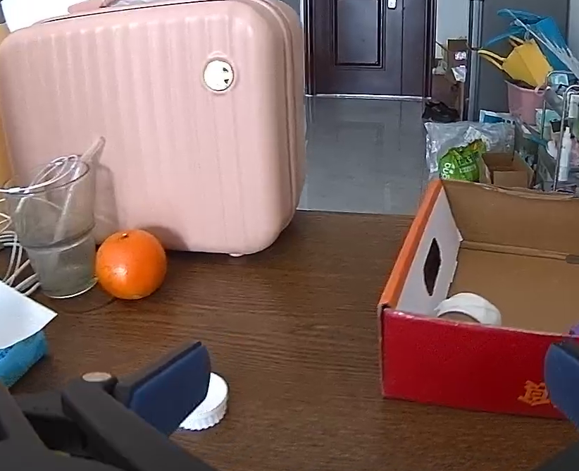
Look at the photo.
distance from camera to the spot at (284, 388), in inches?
13.4 in
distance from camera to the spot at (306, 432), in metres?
0.302 m
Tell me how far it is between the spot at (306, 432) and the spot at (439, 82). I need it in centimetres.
418.7 cm
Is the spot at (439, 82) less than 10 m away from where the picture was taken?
Yep
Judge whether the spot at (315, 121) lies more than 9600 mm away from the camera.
Nope
